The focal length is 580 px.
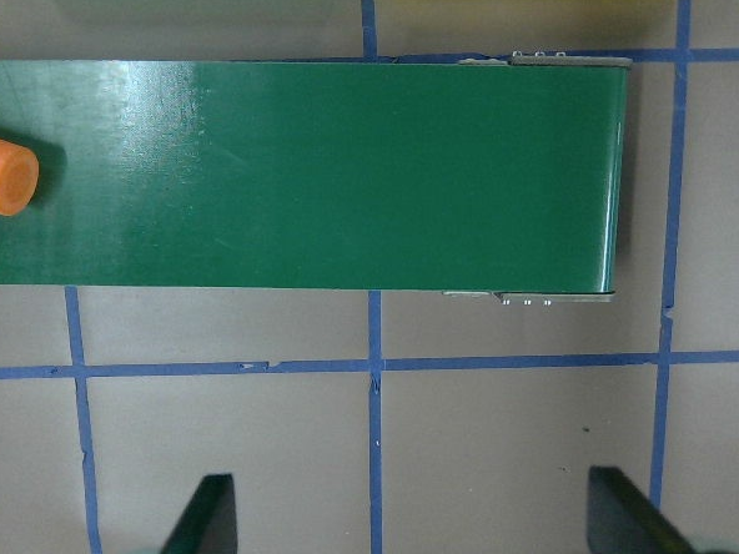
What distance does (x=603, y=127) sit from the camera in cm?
38.6

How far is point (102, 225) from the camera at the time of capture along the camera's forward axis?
394mm

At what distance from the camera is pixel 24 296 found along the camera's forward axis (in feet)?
1.550

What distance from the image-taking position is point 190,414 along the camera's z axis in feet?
1.611

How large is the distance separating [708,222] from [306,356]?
34.1 cm

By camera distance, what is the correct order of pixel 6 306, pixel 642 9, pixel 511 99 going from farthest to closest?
pixel 6 306
pixel 642 9
pixel 511 99

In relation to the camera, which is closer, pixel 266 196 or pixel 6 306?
pixel 266 196

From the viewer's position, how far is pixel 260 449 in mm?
497

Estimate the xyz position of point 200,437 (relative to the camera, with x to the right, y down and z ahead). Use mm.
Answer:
(-144, 137, 495)

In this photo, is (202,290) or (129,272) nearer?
(129,272)

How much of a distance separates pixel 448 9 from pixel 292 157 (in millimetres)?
172

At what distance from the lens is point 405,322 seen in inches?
18.81

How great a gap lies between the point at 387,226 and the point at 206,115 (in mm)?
141

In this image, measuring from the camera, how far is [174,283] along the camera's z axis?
398 millimetres

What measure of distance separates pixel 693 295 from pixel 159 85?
0.437 m

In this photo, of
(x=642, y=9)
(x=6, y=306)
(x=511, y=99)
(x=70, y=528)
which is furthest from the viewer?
(x=70, y=528)

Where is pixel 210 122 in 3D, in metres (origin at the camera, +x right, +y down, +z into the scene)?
(-0.106, -0.102, 0.384)

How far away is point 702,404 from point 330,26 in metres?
0.433

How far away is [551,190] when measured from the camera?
1.287ft

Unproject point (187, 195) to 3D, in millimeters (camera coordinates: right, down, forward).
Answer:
(-123, -55, 391)

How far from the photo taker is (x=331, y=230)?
39.5 centimetres

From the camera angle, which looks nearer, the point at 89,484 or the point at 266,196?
the point at 266,196

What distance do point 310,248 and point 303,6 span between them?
0.188m
